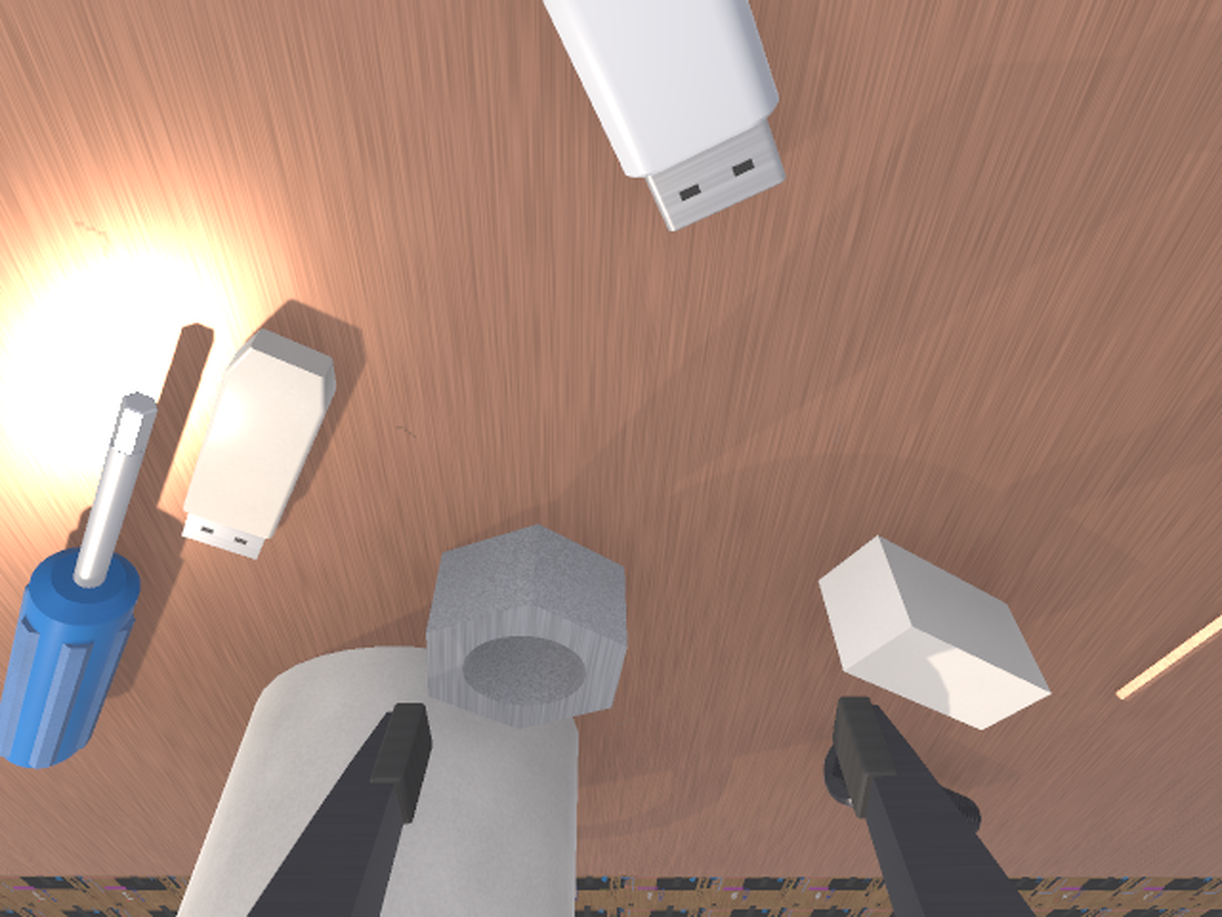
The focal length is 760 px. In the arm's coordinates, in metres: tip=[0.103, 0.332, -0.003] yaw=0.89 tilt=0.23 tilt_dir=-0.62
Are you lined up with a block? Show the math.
Block: at (928, 637)
Where the gripper would land: (625, 580)
Gap right in the picture ≈ 0.056 m
Gap up in the picture ≈ 0.008 m (measured in the arm's xy plane; from this camera angle, the point appears below the landing spot)
Picture right, in the arm's axes = (cos(yaw), sin(yaw)) = (cos(0.89), sin(0.89)) = (0.629, 0.777)
Picture up, in the arm's axes = (-sin(yaw), cos(yaw)) = (-0.777, 0.629)
Move = gap right × picture right + gap up × picture up = 0.056 × (0.629, 0.777) + 0.008 × (-0.777, 0.629) = (0.029, 0.049) m
New position = tip + move = (0.103, 0.332) + (0.029, 0.049) = (0.132, 0.381) m
Length of the move = √(0.029² + 0.049²) = 0.057 m
Lined up (within 0.02 m)? 0.057 ≥ 0.02, so no
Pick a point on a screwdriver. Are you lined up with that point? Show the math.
Screwdriver: at (77, 616)
Where the gripper would land: (625, 580)
Gap right in the picture ≈ -0.104 m
Gap up in the picture ≈ 0.016 m (measured in the arm's xy plane; from this camera angle, the point appears below the landing spot)
Picture right, in the arm's axes = (cos(yaw), sin(yaw)) = (cos(0.89), sin(0.89)) = (0.629, 0.777)
Picture up, in the arm's axes = (-sin(yaw), cos(yaw)) = (-0.777, 0.629)
Move = gap right × picture right + gap up × picture up = -0.104 × (0.629, 0.777) + 0.016 × (-0.777, 0.629) = (-0.078, -0.071) m
New position = tip + move = (0.103, 0.332) + (-0.078, -0.071) = (0.025, 0.261) m
Length of the move = √((-0.078)² + (-0.071)²) = 0.105 m
Lined up (within 0.02 m)? 0.105 ≥ 0.02, so no
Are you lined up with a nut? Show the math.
Nut: at (526, 600)
Where the gripper would land: (625, 580)
Gap right in the picture ≈ -0.019 m
Gap up in the picture ≈ 0.018 m (measured in the arm's xy plane; from this camera angle, the point appears below the landing spot)
Picture right, in the arm's axes = (cos(yaw), sin(yaw)) = (cos(0.89), sin(0.89)) = (0.629, 0.777)
Picture up, in the arm's axes = (-sin(yaw), cos(yaw)) = (-0.777, 0.629)
Move = gap right × picture right + gap up × picture up = -0.019 × (0.629, 0.777) + 0.018 × (-0.777, 0.629) = (-0.026, -0.003) m
New position = tip + move = (0.103, 0.332) + (-0.026, -0.003) = (0.077, 0.329) m
Length of the move = √((-0.026)² + (-0.003)²) = 0.026 m
Lined up (within 0.02 m)? 0.026 ≥ 0.02, so no
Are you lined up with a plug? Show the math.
Plug: at (256, 442)
Where the gripper would land: (625, 580)
Gap right in the picture ≈ -0.062 m
Gap up in the picture ≈ 0.049 m
Picture right, in the arm's axes = (cos(yaw), sin(yaw)) = (cos(0.89), sin(0.89)) = (0.629, 0.777)
Picture up, in the arm's axes = (-sin(yaw), cos(yaw)) = (-0.777, 0.629)
Move = gap right × picture right + gap up × picture up = -0.062 × (0.629, 0.777) + 0.049 × (-0.777, 0.629) = (-0.077, -0.017) m
New position = tip + move = (0.103, 0.332) + (-0.077, -0.017) = (0.026, 0.315) m
Length of the move = √((-0.077)² + (-0.017)²) = 0.079 m
Lined up (within 0.02 m)? 0.079 ≥ 0.02, so no
